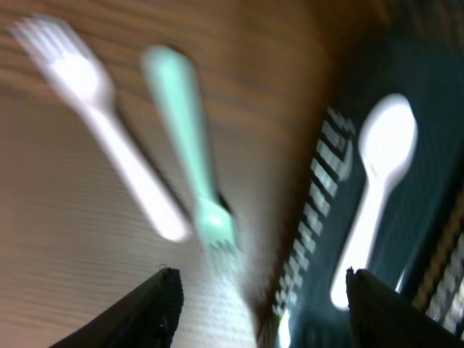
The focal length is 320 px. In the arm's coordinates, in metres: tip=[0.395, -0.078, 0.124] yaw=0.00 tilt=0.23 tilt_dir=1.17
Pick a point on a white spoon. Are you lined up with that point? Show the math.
White spoon: pixel (388, 136)
Spot straight below the gripper: (241, 175)
Offset right in the picture ≈ 0.103 m
Offset up in the picture ≈ 0.028 m
Picture right, in the arm's axes = (cos(yaw), sin(yaw)) = (cos(0.00), sin(0.00)) = (1.000, 0.000)
Picture up, in the arm's axes = (-sin(yaw), cos(yaw)) = (0.000, 1.000)
Move = offset right · picture right + offset up · picture up = 0.103 · (1.000, 0.000) + 0.028 · (0.000, 1.000) = (0.103, 0.028) m
New position = tip + move = (0.395, -0.078) + (0.103, 0.028) = (0.498, -0.050) m
Distance to move = √(0.103² + 0.028²) = 0.107 m
Lined up (within 0.02 m)? 0.107 ≥ 0.02, so no
